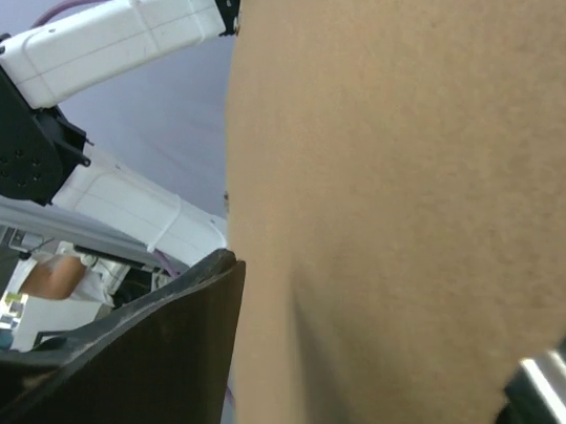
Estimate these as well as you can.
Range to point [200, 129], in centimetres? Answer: Around 76.2 centimetres.
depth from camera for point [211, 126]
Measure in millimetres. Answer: Around 762 millimetres.
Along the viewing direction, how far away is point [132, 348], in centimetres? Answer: Around 7.3 centimetres.
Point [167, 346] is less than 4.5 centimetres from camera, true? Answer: No.
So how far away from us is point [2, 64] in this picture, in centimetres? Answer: Around 37.0 centimetres.
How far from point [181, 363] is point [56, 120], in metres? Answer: Around 0.400 metres.
